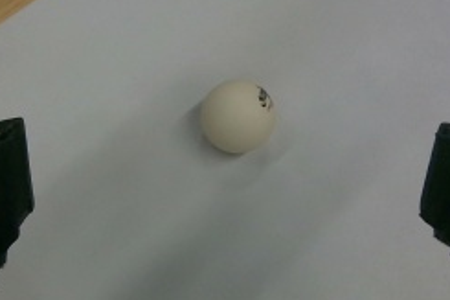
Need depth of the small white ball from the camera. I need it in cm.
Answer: 20.2
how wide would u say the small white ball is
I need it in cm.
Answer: 3.9
